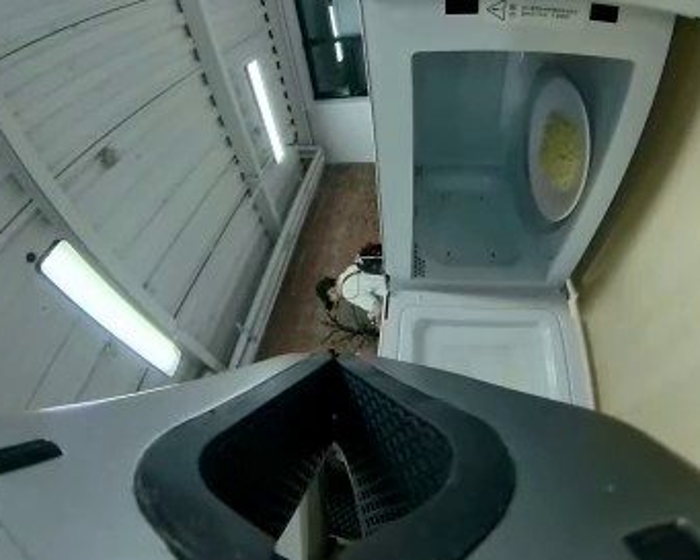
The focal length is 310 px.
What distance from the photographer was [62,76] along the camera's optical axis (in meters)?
1.233

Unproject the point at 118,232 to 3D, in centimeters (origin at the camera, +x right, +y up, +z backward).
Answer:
(-174.5, 26.9, -199.9)

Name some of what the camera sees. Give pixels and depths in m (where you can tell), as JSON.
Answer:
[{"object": "microwave", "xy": [538, 62]}, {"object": "plate", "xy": [561, 148], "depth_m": 0.270}]

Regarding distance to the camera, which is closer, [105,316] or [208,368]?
[105,316]

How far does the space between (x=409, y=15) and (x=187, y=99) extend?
10.266 ft

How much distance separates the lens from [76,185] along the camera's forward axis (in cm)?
158.3

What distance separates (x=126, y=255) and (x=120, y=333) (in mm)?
635

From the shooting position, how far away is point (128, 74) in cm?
170.9

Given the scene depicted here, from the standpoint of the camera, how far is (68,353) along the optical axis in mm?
1726

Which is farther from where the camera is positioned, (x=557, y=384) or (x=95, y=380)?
(x=95, y=380)

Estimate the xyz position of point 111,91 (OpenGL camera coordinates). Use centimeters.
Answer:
(-176.5, 127.5, -162.2)

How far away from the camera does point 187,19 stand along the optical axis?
80.66 inches

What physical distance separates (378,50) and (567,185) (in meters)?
0.236

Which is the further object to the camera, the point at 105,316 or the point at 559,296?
the point at 105,316

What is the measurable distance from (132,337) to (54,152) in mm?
1344

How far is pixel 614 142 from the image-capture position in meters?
0.208

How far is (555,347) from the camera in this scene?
0.369 metres

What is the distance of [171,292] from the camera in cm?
265.3
